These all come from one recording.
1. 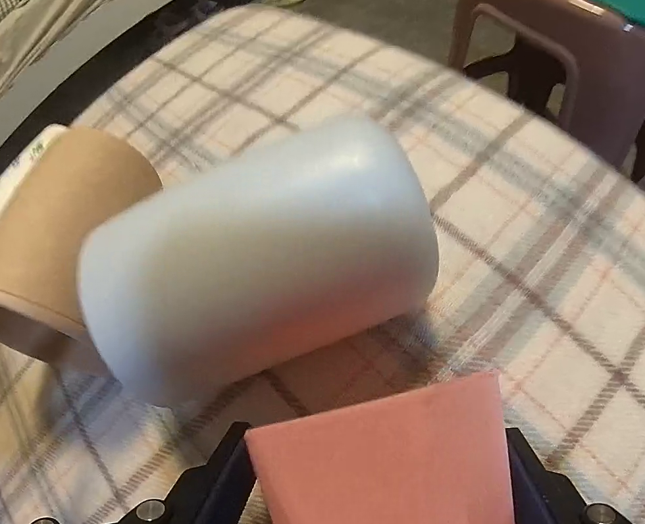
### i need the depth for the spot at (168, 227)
I'd say 10.9cm.

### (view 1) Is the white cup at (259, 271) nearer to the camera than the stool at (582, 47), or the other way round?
Closer: the white cup

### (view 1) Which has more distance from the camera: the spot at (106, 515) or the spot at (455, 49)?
The spot at (455, 49), by depth.

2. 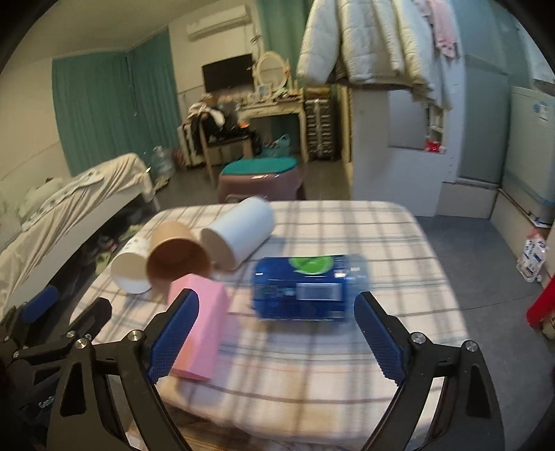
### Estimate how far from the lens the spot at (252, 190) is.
Depth: 77.1cm.

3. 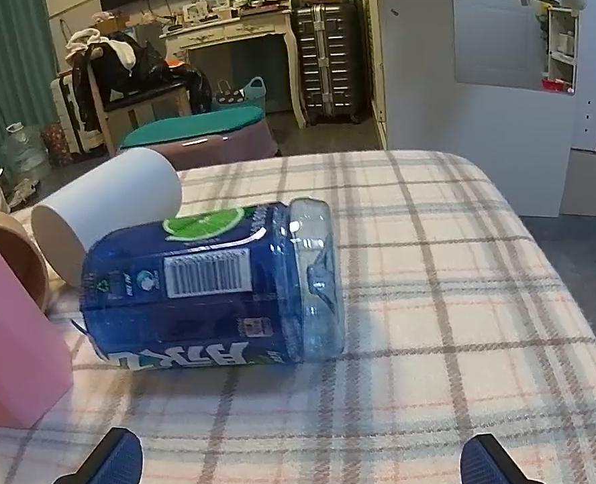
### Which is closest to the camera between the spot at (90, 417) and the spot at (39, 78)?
The spot at (90, 417), by the look of it.

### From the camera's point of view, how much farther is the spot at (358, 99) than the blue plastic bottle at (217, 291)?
The gap is 214.9cm.

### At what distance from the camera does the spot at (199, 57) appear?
About 235.8cm.

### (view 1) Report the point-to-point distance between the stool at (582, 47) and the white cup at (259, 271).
48.5cm

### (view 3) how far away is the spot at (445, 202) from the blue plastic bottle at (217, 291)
They're about 21.1cm apart.

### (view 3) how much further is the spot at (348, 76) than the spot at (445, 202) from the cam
My estimate is 188.5cm.

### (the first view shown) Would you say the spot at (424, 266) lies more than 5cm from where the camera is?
yes

